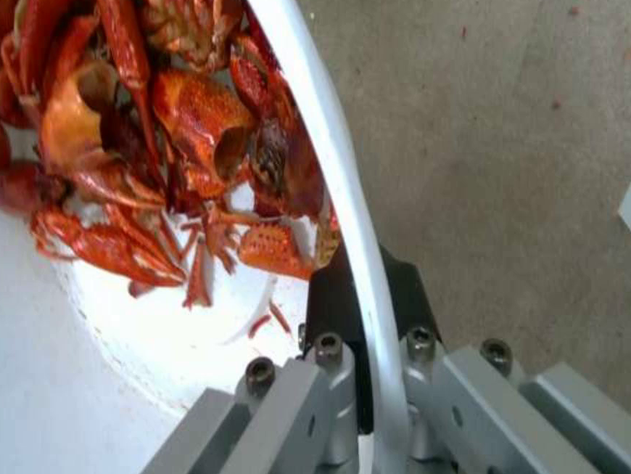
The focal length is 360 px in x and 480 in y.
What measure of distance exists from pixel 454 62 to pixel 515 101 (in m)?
0.125

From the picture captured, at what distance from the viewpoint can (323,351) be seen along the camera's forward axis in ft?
0.300

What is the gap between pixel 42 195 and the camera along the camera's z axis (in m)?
0.177

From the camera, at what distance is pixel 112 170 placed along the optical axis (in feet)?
0.532

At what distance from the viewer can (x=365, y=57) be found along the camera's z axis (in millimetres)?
690

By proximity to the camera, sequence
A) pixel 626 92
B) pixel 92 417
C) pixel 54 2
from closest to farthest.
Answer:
1. pixel 54 2
2. pixel 92 417
3. pixel 626 92

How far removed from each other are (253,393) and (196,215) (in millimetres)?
101

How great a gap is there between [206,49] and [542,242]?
724mm

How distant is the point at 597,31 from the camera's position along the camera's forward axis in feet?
1.904

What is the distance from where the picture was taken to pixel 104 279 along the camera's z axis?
0.648ft

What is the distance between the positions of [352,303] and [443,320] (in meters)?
0.720

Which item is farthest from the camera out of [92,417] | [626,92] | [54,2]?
[626,92]

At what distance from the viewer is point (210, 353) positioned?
0.198m

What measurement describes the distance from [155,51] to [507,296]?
0.749 metres

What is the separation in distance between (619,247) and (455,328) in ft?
1.066

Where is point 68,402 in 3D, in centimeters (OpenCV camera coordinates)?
(-13.6, 6.8, 19.8)

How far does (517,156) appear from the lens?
655 mm

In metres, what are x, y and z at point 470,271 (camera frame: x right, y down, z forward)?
(0.324, 0.053, 0.725)

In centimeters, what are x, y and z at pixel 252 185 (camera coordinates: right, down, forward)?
(-2.9, -1.8, 16.2)

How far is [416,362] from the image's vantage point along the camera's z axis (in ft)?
0.299

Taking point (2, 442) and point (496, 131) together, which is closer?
point (2, 442)

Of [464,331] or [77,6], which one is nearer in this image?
[77,6]
